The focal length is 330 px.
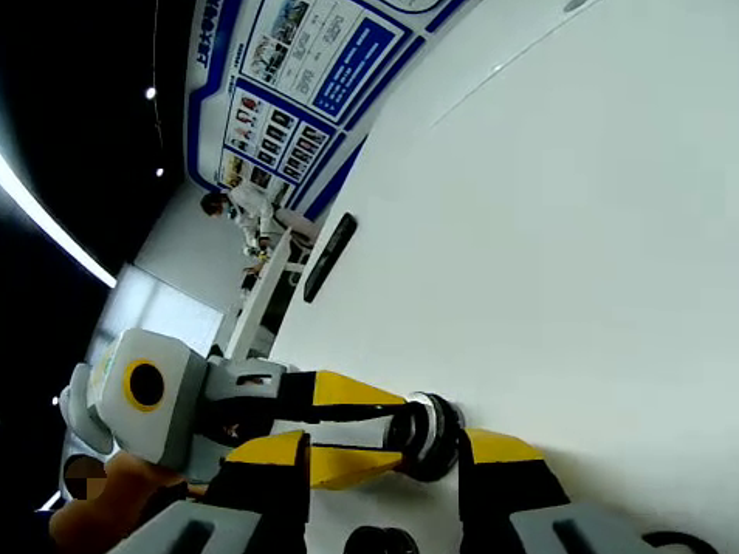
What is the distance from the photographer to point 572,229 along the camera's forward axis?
13.2cm

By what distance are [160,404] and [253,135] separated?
324.6 centimetres

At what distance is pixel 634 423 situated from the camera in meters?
0.070

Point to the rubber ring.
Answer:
(680,534)

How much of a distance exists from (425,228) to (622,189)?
181mm

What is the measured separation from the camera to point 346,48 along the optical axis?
1.863 metres

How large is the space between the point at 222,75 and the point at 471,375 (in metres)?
3.075

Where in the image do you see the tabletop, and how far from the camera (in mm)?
[625, 206], 107 mm

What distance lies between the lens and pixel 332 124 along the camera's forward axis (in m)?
2.537

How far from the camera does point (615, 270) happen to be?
102 millimetres

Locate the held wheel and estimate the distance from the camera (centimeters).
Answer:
[425, 434], 13.1 centimeters

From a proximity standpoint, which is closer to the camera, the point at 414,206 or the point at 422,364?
the point at 422,364

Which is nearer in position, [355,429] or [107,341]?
[355,429]

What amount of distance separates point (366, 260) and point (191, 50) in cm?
300.2

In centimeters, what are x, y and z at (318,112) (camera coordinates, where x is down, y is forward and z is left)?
(-136.2, 244.6, 43.4)

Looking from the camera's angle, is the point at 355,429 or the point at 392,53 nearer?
the point at 355,429

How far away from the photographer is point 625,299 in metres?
0.093

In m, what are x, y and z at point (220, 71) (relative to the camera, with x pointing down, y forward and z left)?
(-1.768, 2.215, 1.305)

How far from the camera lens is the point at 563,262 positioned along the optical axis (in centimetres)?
13.0

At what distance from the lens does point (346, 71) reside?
6.697ft
